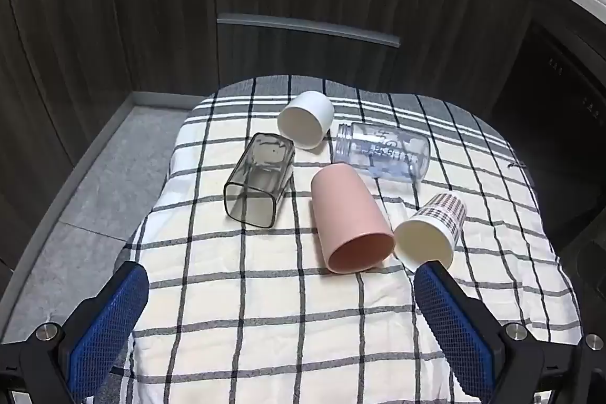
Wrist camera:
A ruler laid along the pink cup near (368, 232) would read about 12cm.
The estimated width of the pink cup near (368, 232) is 7cm.
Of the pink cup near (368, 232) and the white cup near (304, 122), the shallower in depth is the pink cup.
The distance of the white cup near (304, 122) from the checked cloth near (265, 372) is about 31cm.
